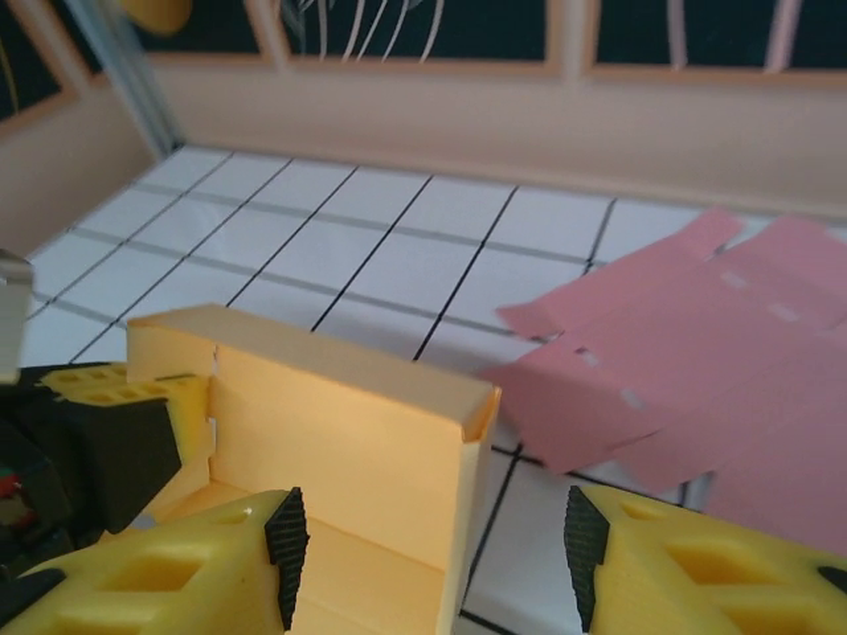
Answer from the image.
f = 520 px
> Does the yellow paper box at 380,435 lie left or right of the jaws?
left
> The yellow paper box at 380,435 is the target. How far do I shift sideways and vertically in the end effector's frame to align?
left 0.021 meters, down 0.075 meters
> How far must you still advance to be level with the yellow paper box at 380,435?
0.117 meters
